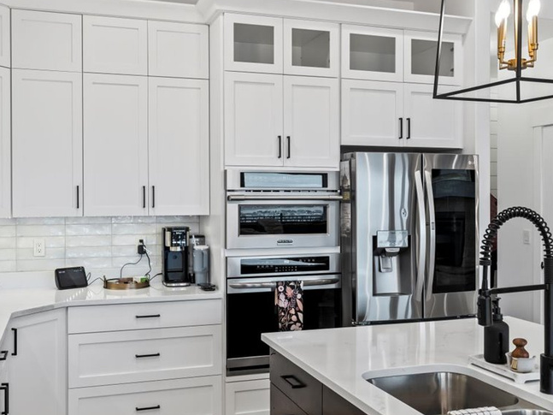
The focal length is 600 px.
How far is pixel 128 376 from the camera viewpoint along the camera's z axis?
3.42 m

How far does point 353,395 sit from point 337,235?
2.24 metres

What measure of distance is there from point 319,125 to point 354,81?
0.38 meters

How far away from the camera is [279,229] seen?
369cm

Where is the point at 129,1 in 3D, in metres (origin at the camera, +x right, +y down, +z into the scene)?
(-0.90, -1.26, 3.60)

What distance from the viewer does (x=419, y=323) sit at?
8.29ft

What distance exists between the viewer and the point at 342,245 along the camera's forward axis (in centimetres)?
382

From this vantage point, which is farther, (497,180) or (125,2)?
(497,180)

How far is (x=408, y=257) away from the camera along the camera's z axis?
3.76m

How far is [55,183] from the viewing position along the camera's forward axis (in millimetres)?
3519

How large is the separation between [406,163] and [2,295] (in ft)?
8.29

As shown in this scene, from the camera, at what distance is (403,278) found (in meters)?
3.76

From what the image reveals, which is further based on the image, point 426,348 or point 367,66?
point 367,66

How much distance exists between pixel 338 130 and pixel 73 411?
230cm

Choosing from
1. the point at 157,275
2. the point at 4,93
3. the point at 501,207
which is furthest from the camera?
the point at 501,207

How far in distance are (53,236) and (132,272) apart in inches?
21.9

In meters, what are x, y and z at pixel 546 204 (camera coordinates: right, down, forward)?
(2.21, -0.02, 4.97)

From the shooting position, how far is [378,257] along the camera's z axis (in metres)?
3.72

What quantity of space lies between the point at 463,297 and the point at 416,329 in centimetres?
163

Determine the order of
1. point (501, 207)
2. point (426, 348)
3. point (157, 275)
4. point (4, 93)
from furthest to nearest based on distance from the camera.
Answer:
point (501, 207) > point (157, 275) > point (4, 93) > point (426, 348)

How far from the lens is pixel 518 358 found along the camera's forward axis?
1779mm

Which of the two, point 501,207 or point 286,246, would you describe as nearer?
point 286,246

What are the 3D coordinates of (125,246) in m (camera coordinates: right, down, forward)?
(-1.01, 0.26, 3.97)
